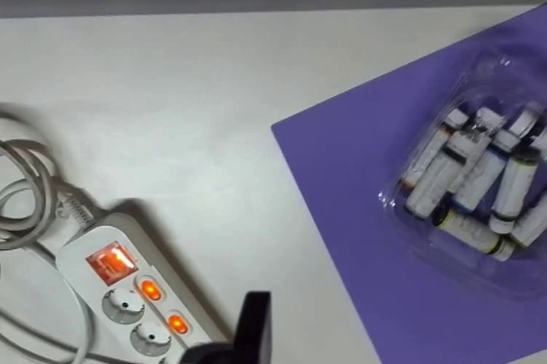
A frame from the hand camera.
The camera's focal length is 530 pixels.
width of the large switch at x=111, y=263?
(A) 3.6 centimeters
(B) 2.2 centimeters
(A) 3.6 centimeters
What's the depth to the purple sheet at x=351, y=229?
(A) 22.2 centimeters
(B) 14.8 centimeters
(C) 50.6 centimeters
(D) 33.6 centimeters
(C) 50.6 centimeters
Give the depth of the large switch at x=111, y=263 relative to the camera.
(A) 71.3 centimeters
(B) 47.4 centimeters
(B) 47.4 centimeters
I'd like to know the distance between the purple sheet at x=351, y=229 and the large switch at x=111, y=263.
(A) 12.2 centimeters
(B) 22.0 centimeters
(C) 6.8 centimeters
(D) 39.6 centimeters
(B) 22.0 centimeters
